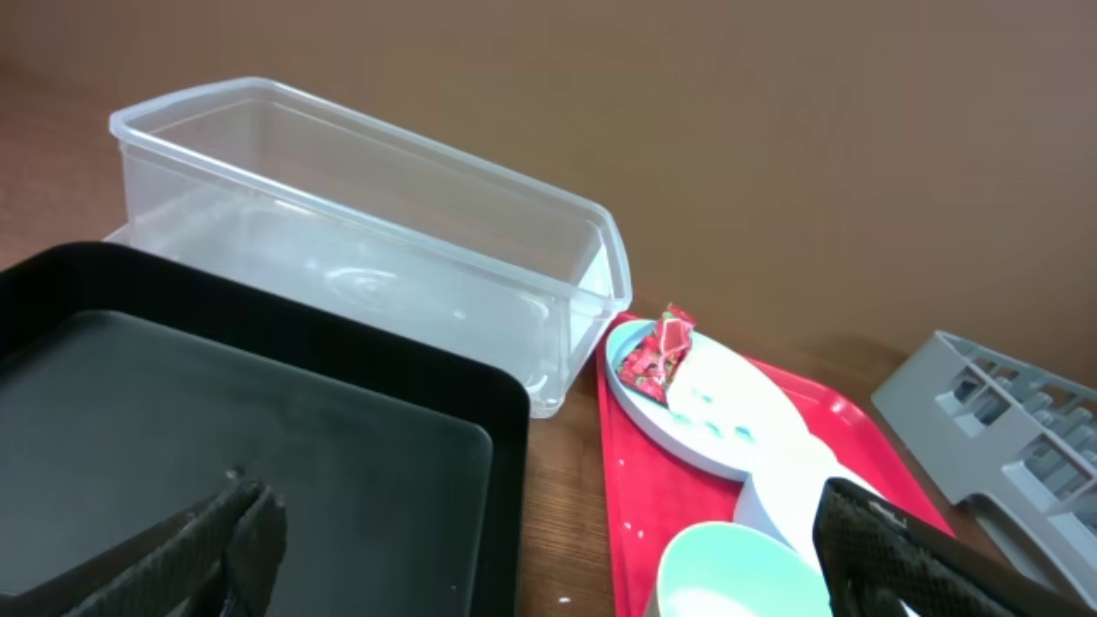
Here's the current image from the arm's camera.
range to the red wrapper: 45.7 cm
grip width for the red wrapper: 3.8 cm
